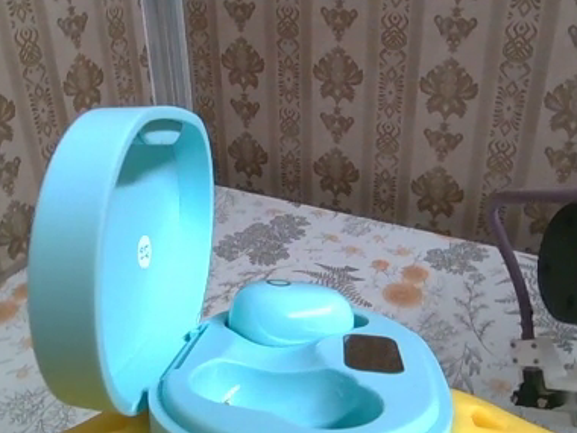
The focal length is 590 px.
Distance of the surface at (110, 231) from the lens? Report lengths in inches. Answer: Close to 3.2 inches.
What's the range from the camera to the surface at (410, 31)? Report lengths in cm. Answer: 68.4 centimetres from the camera.
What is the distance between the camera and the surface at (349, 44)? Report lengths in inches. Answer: I'd estimate 28.6 inches.
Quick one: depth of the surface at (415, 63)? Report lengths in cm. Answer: I'd say 69.7 centimetres.
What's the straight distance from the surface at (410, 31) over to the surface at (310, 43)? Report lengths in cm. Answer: My estimate is 13.2 centimetres.
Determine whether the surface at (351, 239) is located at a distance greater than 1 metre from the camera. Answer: no
